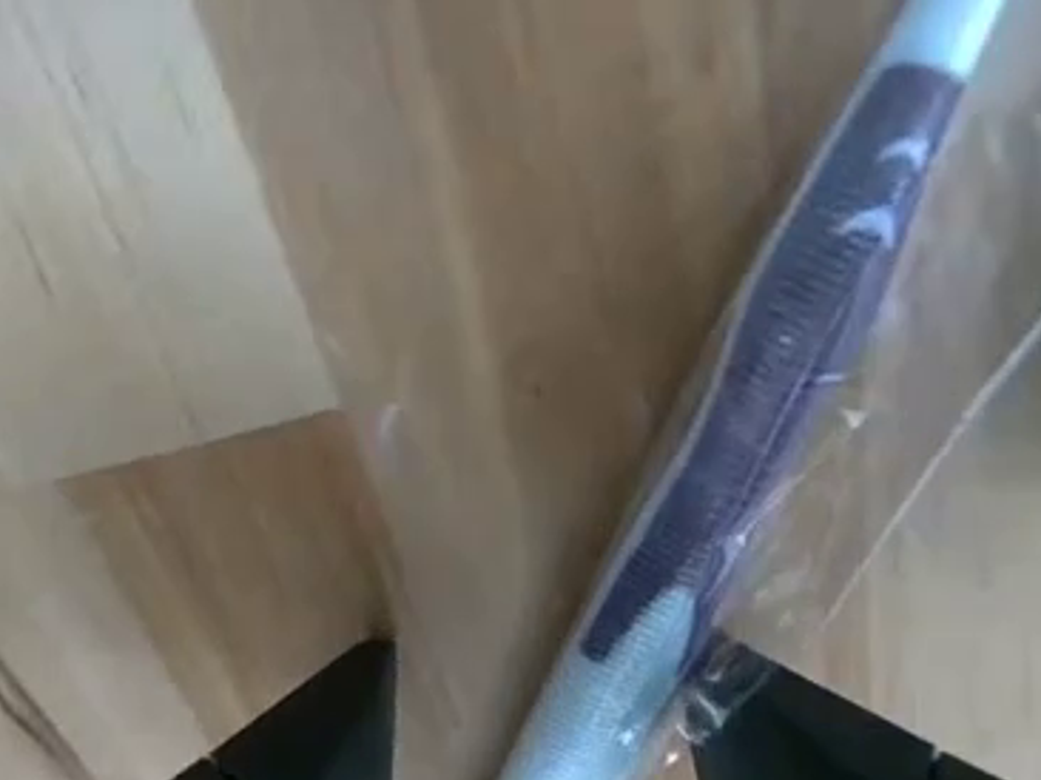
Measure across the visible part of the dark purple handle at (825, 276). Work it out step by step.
Real size ≈ 4.4 cm
Edges: (672, 584), (929, 70)
Size in the image = √((929 − 672)² + (584 − 70)²) = 575 px
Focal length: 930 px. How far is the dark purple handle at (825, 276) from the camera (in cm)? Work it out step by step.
Distance from the camera = focal length × real size / size in the image = 930 × 4.4 / 575 = 7.1 cm
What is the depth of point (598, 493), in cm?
8.3
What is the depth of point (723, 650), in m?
0.091
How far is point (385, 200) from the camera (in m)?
0.071
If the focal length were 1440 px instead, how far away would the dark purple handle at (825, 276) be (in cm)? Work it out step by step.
Distance from the camera = focal length × real size / size in the image = 1440 × 4.4 / 575 = 11.0 cm
